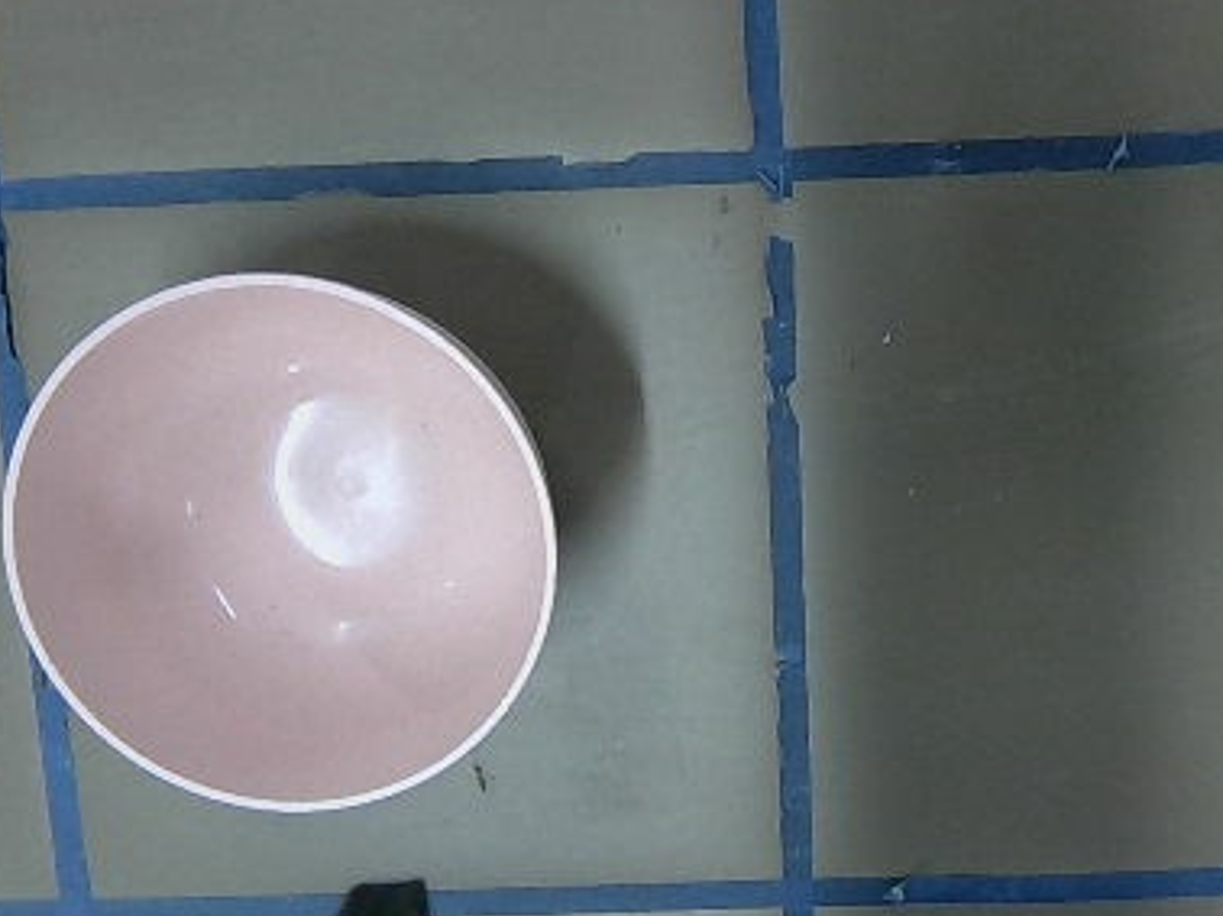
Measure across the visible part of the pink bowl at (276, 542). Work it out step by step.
Physical size ≈ 14.7 cm
Edge pixels: (4, 542), (554, 542)
Size in pixels = 554 - 4 = 550 px
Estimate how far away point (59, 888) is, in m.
0.50
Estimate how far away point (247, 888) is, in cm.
49.5
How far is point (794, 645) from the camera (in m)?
0.48
